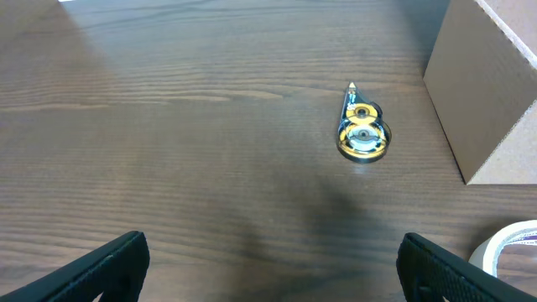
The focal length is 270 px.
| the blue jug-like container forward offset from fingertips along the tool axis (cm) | no blue jug-like container in this image |
| the dispenser @ [362, 133] L-R distance from jaws (cm) | right 8.3 |
